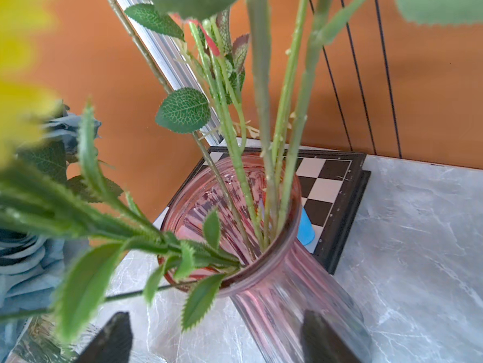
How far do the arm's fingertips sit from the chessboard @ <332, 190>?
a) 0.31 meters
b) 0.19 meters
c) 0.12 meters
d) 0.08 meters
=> a) 0.31 meters
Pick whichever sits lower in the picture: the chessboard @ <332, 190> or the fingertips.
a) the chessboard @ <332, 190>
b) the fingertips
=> b) the fingertips
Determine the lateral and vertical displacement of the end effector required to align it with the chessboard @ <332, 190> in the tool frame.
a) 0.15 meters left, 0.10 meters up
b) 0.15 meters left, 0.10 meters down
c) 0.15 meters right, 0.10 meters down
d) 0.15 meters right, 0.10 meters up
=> c) 0.15 meters right, 0.10 meters down
